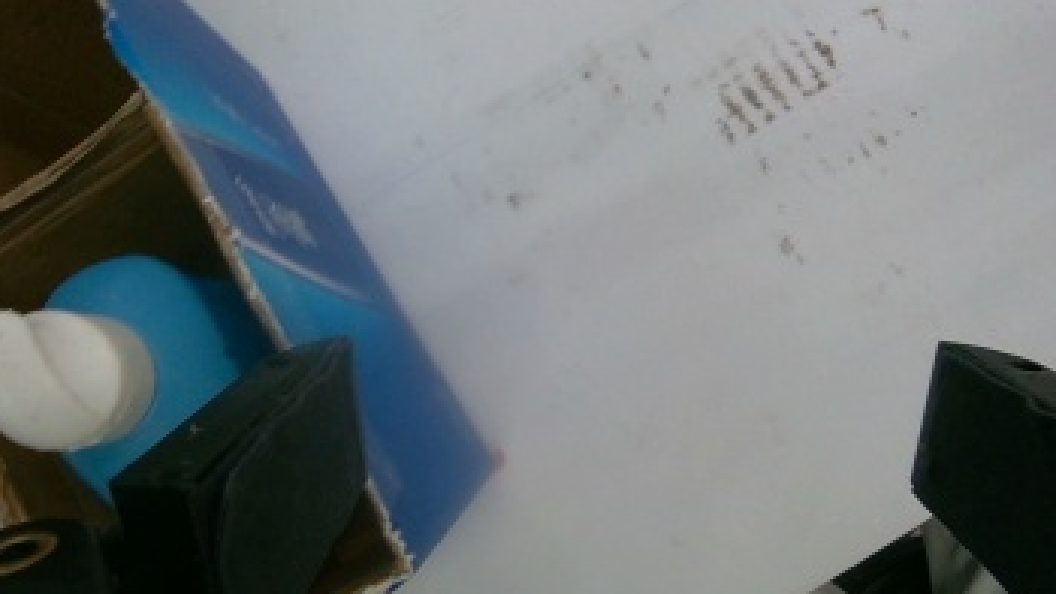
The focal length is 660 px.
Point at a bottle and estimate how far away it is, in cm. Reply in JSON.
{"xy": [101, 369], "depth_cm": 15.0}
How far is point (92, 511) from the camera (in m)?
0.210
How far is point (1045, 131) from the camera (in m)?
0.341
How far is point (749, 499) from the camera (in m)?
0.344
